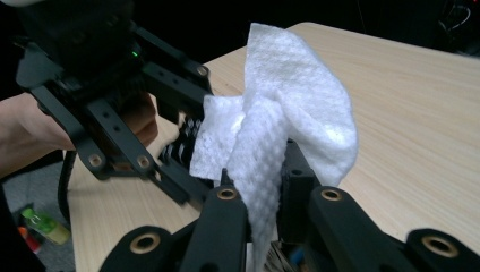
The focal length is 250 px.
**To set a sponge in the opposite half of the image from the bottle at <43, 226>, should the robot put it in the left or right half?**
right

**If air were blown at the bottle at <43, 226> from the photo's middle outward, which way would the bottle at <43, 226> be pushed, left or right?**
left

